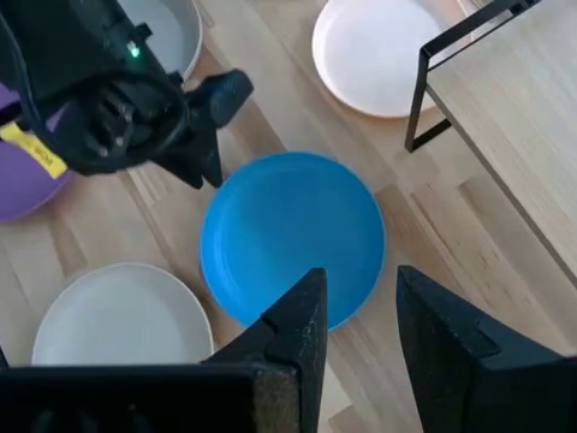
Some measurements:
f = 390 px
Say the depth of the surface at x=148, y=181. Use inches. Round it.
About 19in from the camera.
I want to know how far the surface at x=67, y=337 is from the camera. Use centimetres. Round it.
It's about 46cm away.
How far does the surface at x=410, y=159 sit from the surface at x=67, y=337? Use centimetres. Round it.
About 44cm.
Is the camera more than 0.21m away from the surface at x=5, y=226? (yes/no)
yes
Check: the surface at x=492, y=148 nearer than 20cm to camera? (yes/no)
no
